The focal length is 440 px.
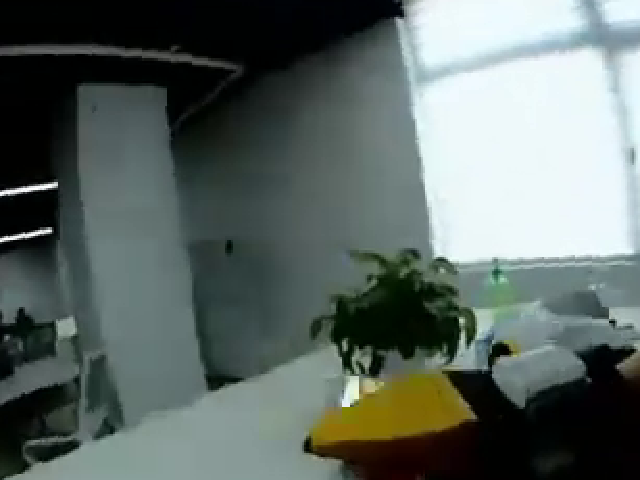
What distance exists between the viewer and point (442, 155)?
8.426 feet

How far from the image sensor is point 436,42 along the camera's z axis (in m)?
2.54

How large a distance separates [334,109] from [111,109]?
1.63 m

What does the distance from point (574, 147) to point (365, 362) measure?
1.82 metres

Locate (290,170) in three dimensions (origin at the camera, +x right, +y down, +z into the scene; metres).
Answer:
(-0.226, -0.524, 3.285)

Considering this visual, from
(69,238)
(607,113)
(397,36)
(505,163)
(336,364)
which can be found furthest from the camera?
(69,238)

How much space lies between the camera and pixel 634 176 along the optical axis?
6.139 feet

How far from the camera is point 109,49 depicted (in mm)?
2532

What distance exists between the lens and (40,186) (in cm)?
441.5

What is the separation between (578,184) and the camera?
6.803ft

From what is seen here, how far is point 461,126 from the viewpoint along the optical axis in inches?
97.80

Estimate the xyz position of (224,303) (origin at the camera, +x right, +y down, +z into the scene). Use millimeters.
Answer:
(-853, 529, 3825)

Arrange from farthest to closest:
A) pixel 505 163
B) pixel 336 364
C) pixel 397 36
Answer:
1. pixel 397 36
2. pixel 505 163
3. pixel 336 364

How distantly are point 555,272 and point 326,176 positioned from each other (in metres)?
1.65

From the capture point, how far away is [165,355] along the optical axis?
9.888ft

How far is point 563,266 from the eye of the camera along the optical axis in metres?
2.12

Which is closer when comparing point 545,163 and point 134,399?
point 545,163

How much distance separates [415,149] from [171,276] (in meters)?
1.91

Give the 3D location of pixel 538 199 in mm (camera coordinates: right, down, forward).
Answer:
(1177, -267, 2222)

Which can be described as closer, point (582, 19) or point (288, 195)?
point (582, 19)

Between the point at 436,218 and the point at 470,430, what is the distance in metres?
2.58

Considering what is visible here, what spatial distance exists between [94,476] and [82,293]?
7.951ft

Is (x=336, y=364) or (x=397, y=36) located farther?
(x=397, y=36)
